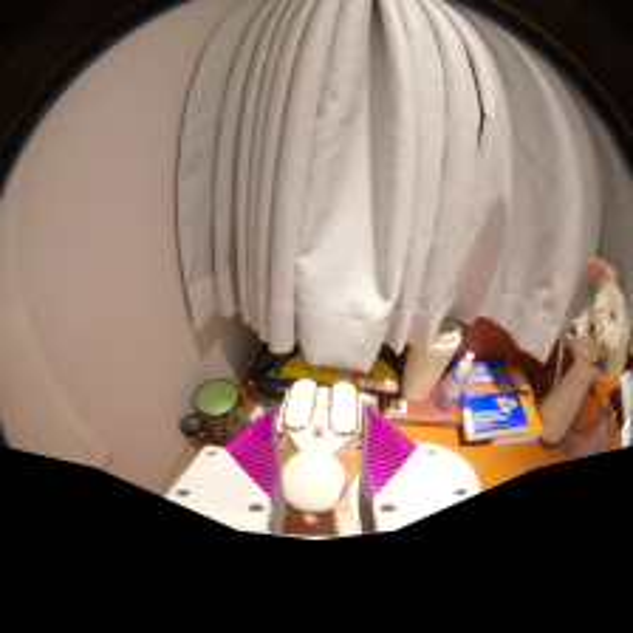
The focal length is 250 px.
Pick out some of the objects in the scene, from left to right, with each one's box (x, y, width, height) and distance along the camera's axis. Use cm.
- green mug: [181, 379, 68, 65], 33.6 cm
- yellow object: [283, 353, 115, 40], 40.7 cm
- red book: [381, 373, 82, 54], 42.9 cm
- white paper cup: [401, 319, 60, 82], 39.5 cm
- clear spray bottle: [435, 353, 40, 60], 37.1 cm
- blue orange book: [461, 359, 67, 82], 38.3 cm

